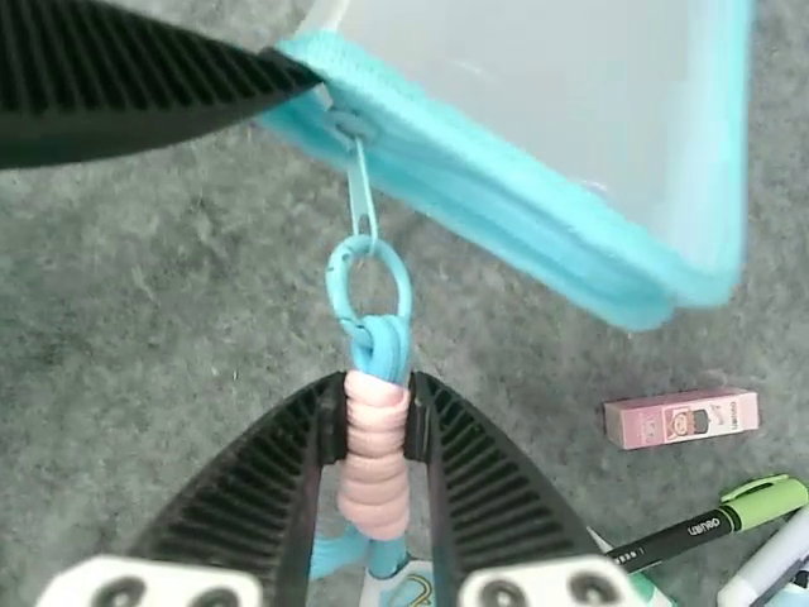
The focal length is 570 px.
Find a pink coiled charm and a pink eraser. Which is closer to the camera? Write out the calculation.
Pink coiled charm: pixel (376, 462), depth ≈ 12.5 cm
Pink eraser: pixel (683, 419), depth ≈ 22.9 cm
Depths: 12.5 < 22.9
Closer to the camera: pink coiled charm
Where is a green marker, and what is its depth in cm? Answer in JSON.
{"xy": [714, 516], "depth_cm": 23.2}
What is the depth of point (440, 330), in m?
0.228
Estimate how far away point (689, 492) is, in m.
0.247
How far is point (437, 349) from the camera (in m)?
0.228
